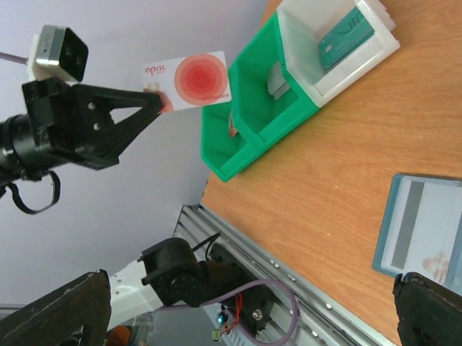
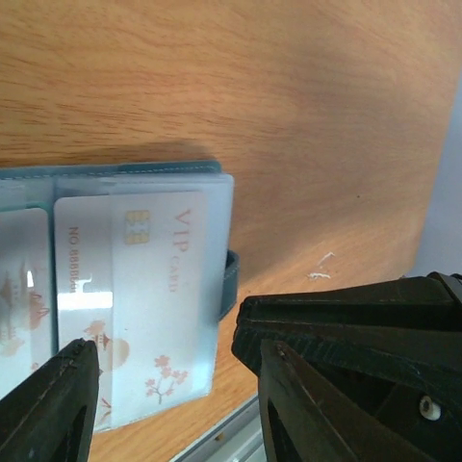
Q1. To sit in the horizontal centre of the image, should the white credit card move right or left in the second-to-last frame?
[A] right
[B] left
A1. [B]

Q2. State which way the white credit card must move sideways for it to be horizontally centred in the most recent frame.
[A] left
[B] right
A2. [B]

